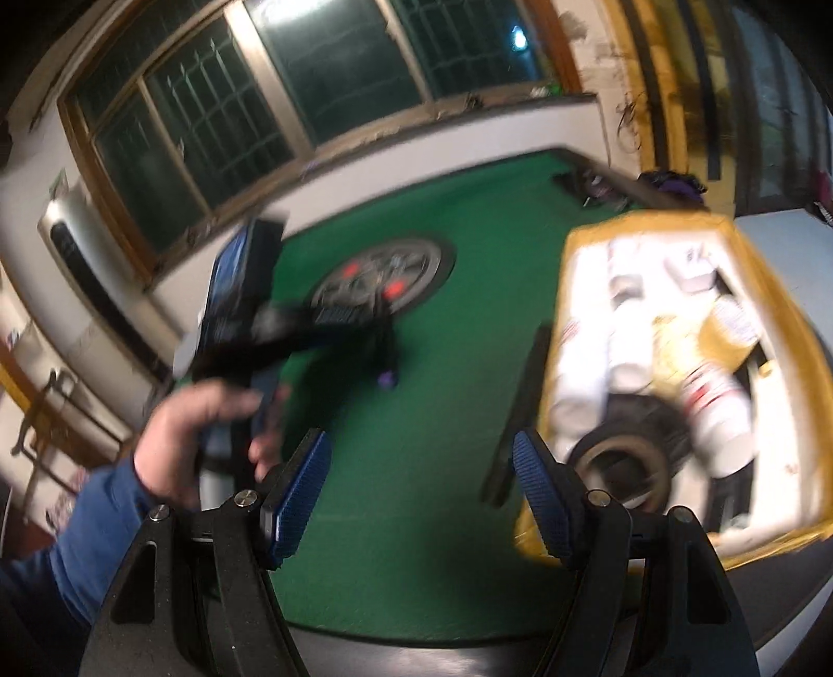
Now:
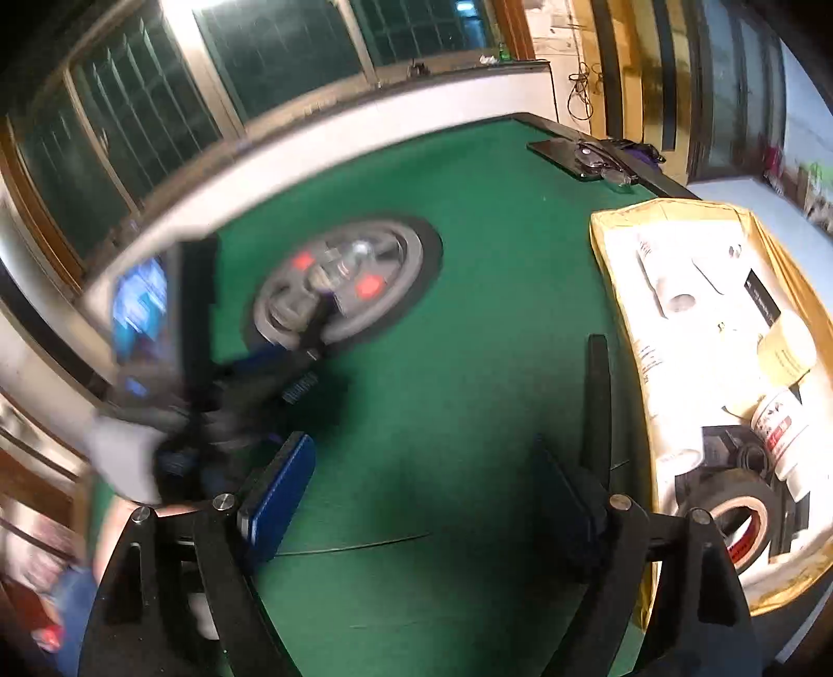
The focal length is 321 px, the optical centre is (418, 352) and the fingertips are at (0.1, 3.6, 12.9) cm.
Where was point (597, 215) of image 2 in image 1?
[576, 229]
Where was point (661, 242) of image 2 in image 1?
[629, 249]
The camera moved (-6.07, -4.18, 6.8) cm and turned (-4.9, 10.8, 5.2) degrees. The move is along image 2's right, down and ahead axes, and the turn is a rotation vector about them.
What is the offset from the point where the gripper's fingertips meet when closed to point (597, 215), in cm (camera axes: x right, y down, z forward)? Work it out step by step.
Same point in image 1: (576, 229)
Lens distortion: too large to triangulate
Depth by eye ~ 22.8 cm
Right of the camera ~ 15.6 cm
Down from the camera ~ -11.8 cm
From the fingertips = (right, down, depth) - fingertips = (15.6, -11.8, 22.8) - (0.1, 3.6, 12.9) = (15.5, -15.4, 9.9) cm
Between the fingers? no
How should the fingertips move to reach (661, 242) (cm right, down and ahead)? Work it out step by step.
Same point in image 1: (629, 249)
Lens distortion: too large to triangulate
Depth by eye ~ 19.4 cm
Right of the camera ~ 19.8 cm
Down from the camera ~ -8.9 cm
From the fingertips = (right, down, depth) - fingertips = (19.8, -8.9, 19.4) - (0.1, 3.6, 12.9) = (19.7, -12.5, 6.5) cm
Between the fingers? no
